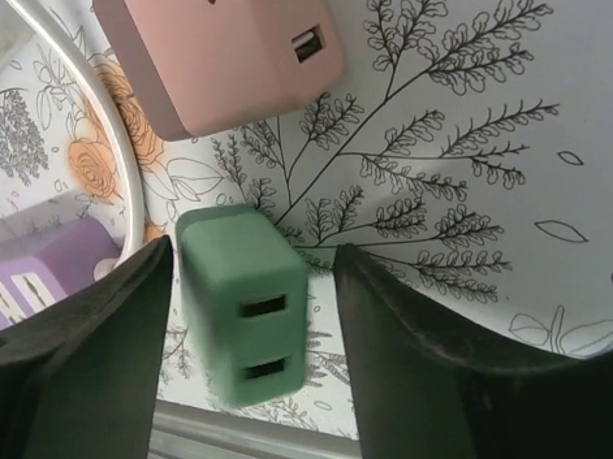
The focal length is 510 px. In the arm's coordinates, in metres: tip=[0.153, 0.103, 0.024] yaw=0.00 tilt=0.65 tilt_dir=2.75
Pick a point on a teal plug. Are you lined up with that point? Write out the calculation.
Teal plug: at (245, 278)
Going straight down, the gripper lands at: (254, 252)
Error right in the image ≈ 0.010 m
Error up in the image ≈ 0.010 m (measured in the arm's xy plane; from this camera angle, the point appears below the landing spot)
Image right, in the arm's axes = (cos(yaw), sin(yaw)) = (cos(0.00), sin(0.00)) = (1.000, 0.000)
Image up, in the arm's axes = (-sin(yaw), cos(yaw)) = (0.000, 1.000)
Move = error right × image right + error up × image up = 0.010 × (1.000, 0.000) + 0.010 × (0.000, 1.000) = (0.010, 0.010) m
Goal = tip + move = (0.153, 0.103) + (0.010, 0.010) = (0.163, 0.113) m
Distance to move = √(0.010² + 0.010²) = 0.014 m
Lined up (within 0.02 m)? 0.014 < 0.02, so yes
